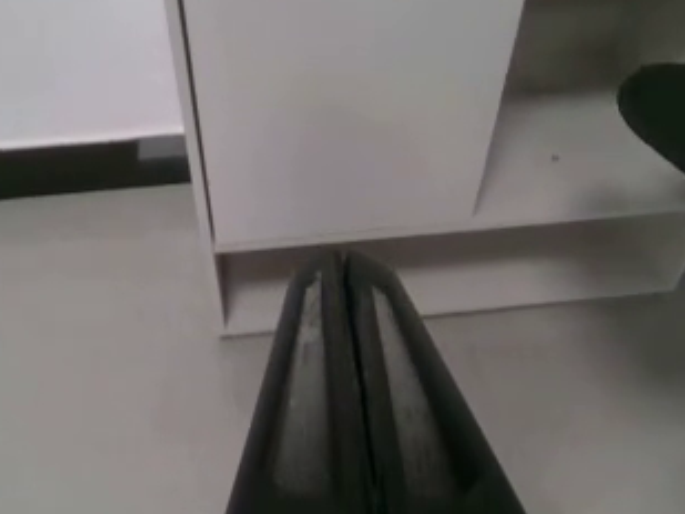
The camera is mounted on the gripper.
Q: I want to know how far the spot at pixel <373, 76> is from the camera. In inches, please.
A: I'd estimate 19.1 inches.
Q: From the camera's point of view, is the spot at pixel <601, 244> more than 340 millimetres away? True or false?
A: true
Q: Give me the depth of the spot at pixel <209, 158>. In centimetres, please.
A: The depth is 50.4 centimetres.
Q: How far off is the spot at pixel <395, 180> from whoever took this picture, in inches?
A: That's 21.9 inches.
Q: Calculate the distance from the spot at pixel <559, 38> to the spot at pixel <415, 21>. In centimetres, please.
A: Best guess: 33.6 centimetres.
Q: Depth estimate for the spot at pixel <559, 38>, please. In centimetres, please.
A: Roughly 74.6 centimetres from the viewpoint.
